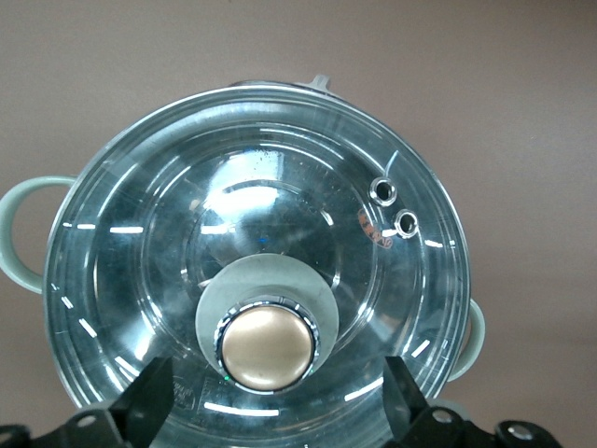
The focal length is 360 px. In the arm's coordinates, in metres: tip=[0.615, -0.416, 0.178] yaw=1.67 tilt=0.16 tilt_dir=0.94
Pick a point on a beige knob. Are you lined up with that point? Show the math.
Beige knob: at (268, 348)
Spot straight below the gripper: (278, 364)
Offset right in the image ≈ -0.005 m
Offset up in the image ≈ 0.015 m
Image right, in the arm's axes = (cos(yaw), sin(yaw)) = (cos(1.67), sin(1.67)) = (-0.099, 0.995)
Image up, in the arm's axes = (-sin(yaw), cos(yaw)) = (-0.995, -0.099)
Move = offset right × image right + offset up × image up = -0.005 × (-0.099, 0.995) + 0.015 × (-0.995, -0.099) = (-0.014, -0.006) m
New position = tip + move = (0.615, -0.416) + (-0.014, -0.006) = (0.601, -0.422) m
Distance to move = √((-0.014)² + (-0.006)²) = 0.015 m
Lined up (within 0.02 m)? 0.015 < 0.02, so yes
